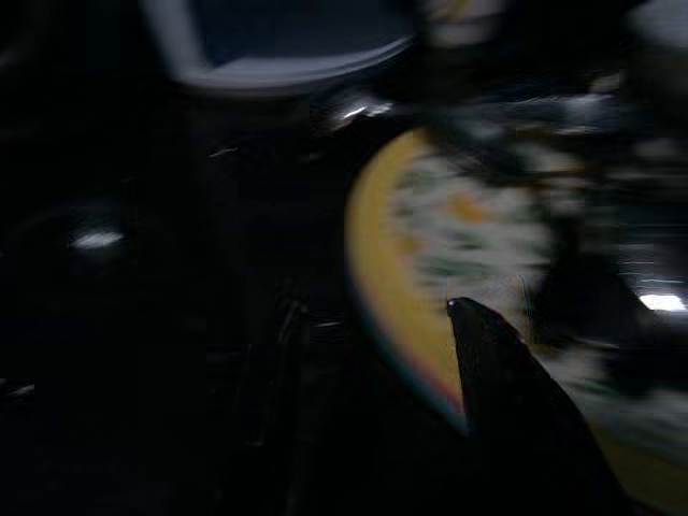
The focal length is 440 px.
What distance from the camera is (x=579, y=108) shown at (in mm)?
206

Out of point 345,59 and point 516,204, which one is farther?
point 345,59

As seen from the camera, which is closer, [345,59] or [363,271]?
[363,271]

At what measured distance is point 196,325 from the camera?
16.4 cm

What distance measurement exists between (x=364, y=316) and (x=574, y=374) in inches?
2.76

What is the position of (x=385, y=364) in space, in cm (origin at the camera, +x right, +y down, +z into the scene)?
(1.2, 3.6, 14.5)

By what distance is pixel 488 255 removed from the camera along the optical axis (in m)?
0.160

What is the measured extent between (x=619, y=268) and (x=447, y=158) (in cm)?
9.3

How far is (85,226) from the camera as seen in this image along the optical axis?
22.8cm

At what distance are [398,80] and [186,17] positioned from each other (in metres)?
0.161

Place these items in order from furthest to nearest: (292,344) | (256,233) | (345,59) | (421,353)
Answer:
(345,59), (256,233), (421,353), (292,344)

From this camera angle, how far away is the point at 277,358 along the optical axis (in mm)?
83

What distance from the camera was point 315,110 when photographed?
30.6 cm

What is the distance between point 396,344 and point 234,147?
188 mm

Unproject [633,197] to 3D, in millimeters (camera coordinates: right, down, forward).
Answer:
(106, -22, 162)

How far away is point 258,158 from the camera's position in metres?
0.264

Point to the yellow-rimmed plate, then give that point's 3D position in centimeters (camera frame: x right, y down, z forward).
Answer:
[429, 280], at (2.9, 0.8, 15.4)

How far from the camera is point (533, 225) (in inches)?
6.62
